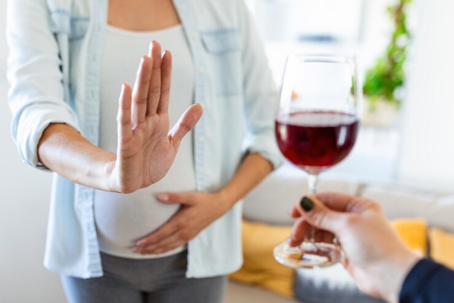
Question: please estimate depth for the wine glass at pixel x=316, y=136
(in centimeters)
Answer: 71.9

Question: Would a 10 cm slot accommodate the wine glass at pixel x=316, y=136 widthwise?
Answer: Yep.

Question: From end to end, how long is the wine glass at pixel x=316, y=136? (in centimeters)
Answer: 21.0

